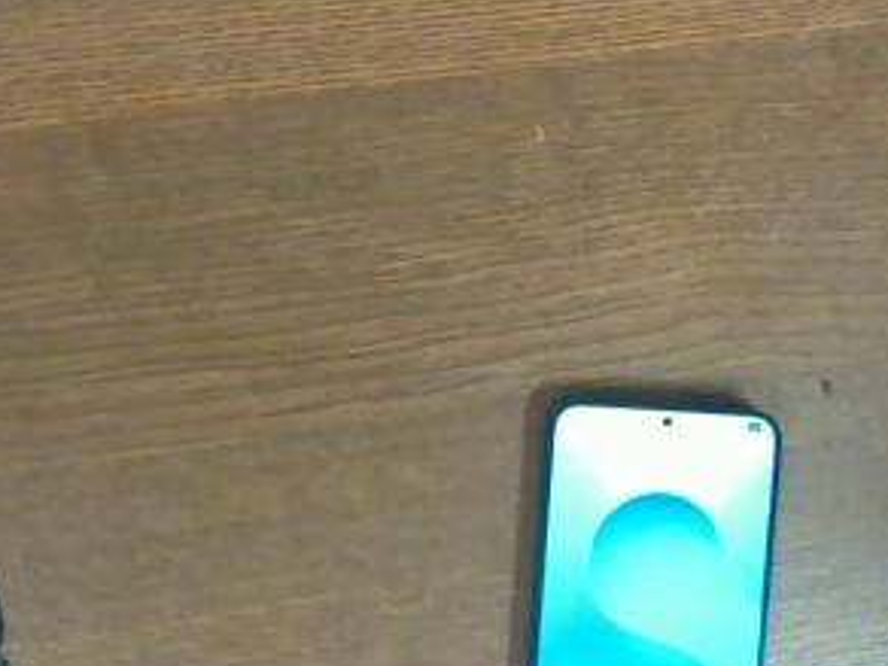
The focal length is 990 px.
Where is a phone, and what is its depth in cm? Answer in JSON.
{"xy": [649, 612], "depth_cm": 31.7}
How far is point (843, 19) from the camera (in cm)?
33.9
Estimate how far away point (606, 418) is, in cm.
31.7
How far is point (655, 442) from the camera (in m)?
0.318
